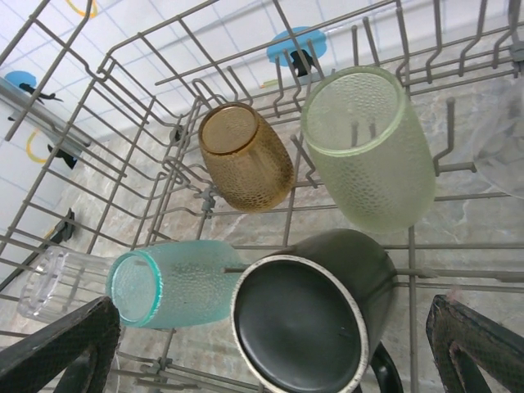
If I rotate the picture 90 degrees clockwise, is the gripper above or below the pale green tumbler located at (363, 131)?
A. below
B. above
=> B
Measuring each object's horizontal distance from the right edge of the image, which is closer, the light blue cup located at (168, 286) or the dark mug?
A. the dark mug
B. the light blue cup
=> A
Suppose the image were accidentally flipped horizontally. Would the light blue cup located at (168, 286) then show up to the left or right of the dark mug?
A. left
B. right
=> B
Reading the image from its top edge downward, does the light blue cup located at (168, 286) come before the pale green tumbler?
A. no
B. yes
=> A
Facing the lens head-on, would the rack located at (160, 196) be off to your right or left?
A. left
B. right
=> B
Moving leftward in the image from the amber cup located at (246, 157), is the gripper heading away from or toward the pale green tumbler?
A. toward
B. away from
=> B
